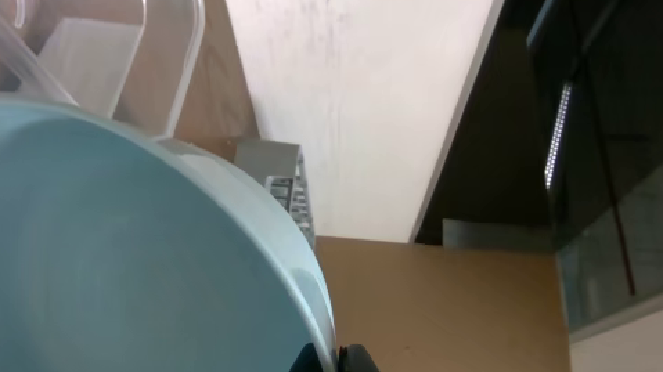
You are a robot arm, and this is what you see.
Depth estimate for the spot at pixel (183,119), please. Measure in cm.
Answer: around 50.5 cm
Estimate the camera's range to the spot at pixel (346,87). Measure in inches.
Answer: around 29.1 in
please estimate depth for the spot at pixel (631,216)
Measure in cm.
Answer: around 175.9 cm
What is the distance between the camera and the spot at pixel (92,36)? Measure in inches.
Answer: around 10.3 in
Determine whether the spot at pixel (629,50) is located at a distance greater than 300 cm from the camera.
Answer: no
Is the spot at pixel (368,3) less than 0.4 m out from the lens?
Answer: no
